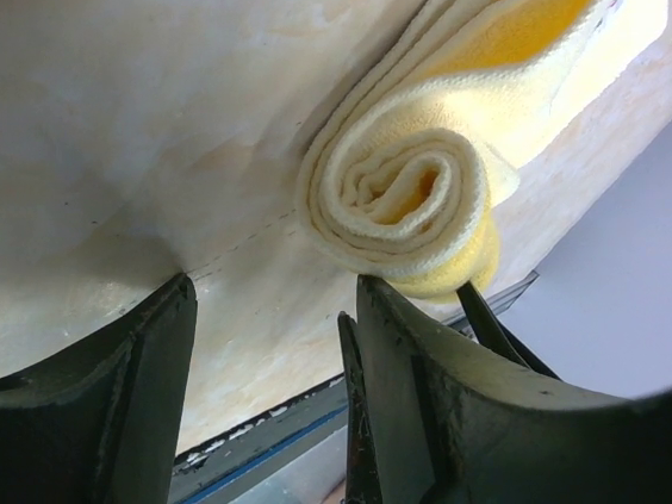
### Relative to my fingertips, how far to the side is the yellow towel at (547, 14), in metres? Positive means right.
0.070

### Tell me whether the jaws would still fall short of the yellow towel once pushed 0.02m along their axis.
yes

